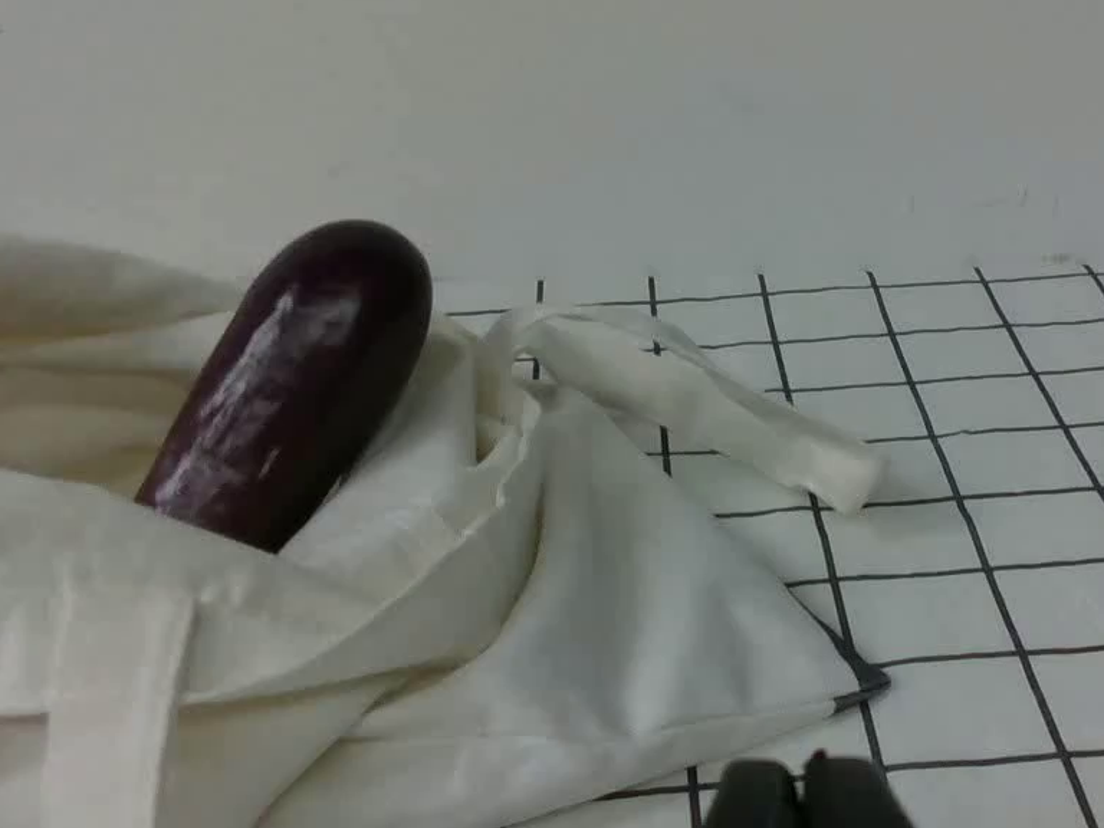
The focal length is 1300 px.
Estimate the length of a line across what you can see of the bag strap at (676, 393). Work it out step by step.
Actual size ≈ 13.2 cm
Opposite edges: (482, 339), (871, 448)
Apparent size = sqrt((871 - 482)^2 + (448 - 339)^2) = 404 px
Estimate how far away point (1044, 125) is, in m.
0.575
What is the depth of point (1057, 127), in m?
0.575
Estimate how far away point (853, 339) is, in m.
0.554
